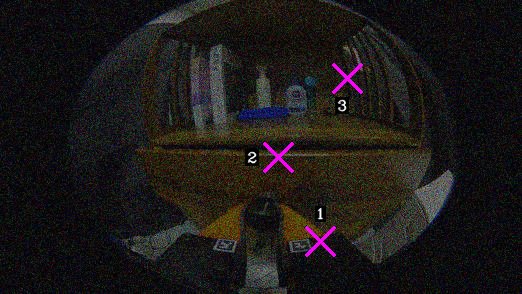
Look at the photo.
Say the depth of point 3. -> Looks like 35.5 cm.
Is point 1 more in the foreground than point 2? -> yes
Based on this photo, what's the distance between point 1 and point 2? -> Around 9.6 cm, point to point.
